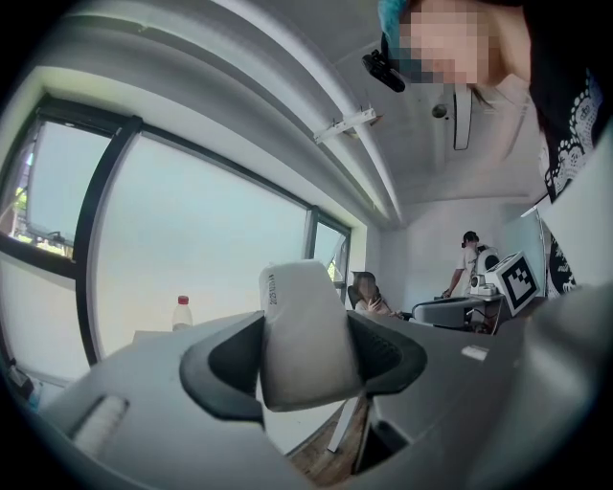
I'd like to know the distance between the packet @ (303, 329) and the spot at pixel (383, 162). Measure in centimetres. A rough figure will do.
132 centimetres

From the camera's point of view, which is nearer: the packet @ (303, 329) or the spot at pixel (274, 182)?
the packet @ (303, 329)

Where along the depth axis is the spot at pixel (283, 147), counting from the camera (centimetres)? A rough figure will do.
88 centimetres

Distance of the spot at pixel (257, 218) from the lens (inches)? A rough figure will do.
45 inches

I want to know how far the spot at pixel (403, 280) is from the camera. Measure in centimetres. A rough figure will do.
223 centimetres

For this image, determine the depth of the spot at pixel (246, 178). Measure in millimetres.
1027 millimetres

